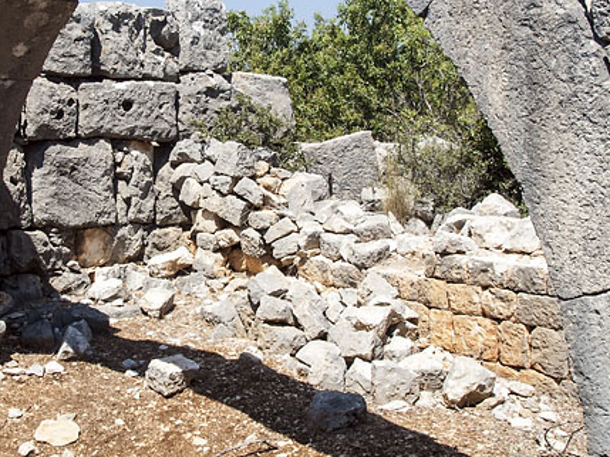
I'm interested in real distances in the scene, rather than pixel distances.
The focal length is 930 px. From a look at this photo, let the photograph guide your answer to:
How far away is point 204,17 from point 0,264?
10.2 ft

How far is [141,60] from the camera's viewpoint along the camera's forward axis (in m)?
8.26

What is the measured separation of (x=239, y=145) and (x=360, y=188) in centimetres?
143

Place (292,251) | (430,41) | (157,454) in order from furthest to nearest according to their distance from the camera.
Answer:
(430,41)
(292,251)
(157,454)

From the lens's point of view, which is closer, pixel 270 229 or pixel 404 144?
pixel 270 229

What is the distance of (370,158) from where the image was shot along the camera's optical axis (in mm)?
9209

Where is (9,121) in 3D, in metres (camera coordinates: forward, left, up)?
(5.95, 1.95, 0.71)

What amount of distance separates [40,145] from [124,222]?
1.07 meters

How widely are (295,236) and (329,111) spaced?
5054mm

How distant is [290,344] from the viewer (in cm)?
662

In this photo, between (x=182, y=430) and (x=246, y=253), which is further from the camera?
(x=246, y=253)

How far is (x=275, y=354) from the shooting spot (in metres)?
6.68

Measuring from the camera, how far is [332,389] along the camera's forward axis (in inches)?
237

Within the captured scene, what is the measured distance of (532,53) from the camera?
292cm

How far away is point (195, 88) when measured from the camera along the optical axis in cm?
869

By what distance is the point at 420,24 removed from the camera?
11859 mm

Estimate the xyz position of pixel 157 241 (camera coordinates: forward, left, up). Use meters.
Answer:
(8.51, 1.36, -0.13)

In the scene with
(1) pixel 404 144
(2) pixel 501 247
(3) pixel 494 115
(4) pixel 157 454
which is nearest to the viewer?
(3) pixel 494 115

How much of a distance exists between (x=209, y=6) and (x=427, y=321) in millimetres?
3925

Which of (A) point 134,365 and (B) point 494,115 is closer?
(B) point 494,115

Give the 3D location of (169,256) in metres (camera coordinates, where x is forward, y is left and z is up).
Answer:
(8.44, 1.23, -0.25)

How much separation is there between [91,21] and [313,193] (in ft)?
8.06

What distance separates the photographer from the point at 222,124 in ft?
28.6
